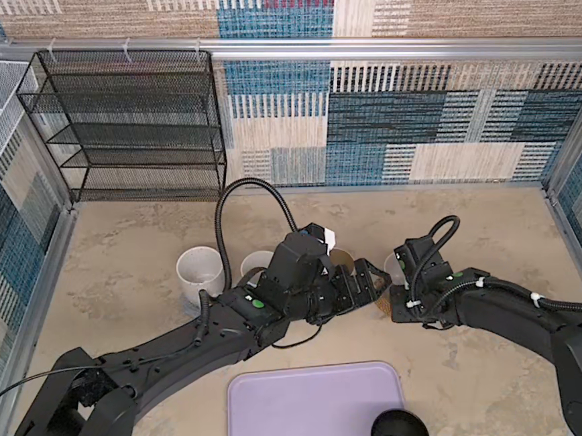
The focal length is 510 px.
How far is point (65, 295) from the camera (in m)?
1.05
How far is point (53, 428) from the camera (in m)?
0.47
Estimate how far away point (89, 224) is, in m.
1.18
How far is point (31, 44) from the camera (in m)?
0.94
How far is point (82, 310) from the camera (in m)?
1.03
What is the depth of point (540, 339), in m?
0.56
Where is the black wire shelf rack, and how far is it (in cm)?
(117, 125), 111.5 cm
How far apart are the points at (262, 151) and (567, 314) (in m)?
0.79
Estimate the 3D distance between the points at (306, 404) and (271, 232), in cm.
40.0
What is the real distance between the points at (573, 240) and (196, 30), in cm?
95.2
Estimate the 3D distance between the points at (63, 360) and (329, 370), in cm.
55.9
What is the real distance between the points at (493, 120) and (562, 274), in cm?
36.4
